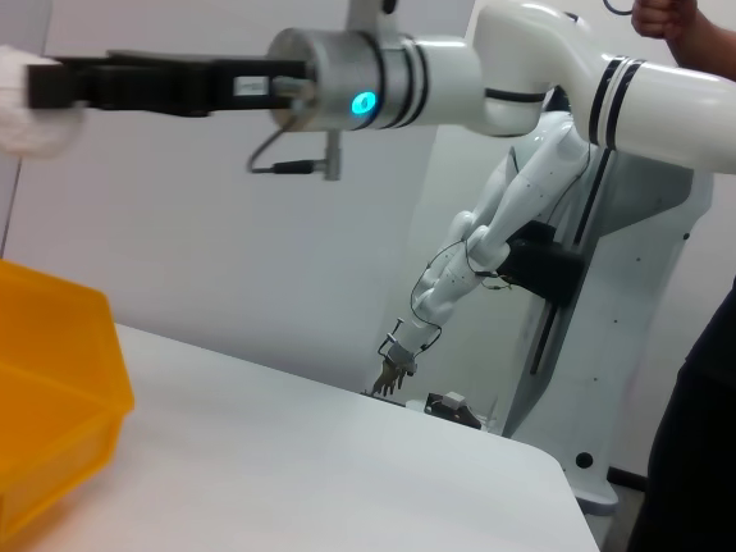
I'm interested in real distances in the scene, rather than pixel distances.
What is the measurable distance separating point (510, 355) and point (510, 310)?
0.155m

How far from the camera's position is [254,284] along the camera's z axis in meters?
0.817

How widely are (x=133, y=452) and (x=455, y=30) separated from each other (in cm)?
50.3

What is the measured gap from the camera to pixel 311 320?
0.826 m

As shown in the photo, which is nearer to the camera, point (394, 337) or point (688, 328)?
point (394, 337)

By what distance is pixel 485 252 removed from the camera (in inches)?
75.74

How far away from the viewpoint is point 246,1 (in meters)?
0.761

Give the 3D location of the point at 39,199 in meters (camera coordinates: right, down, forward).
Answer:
(-0.337, -0.079, 0.796)

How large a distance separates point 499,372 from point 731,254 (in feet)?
3.014

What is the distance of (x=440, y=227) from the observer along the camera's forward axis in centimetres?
254.4

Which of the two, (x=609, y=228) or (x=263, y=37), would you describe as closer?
(x=263, y=37)

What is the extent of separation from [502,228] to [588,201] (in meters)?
0.262

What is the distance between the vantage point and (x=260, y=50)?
2.530 feet

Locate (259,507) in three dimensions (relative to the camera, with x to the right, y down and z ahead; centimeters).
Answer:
(-7.3, 15.5, 52.2)

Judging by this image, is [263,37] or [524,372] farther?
[524,372]

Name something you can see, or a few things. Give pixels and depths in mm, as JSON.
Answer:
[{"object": "can", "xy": [23, 407], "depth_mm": 473}]

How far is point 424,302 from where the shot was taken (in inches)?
78.10

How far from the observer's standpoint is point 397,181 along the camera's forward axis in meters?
0.803
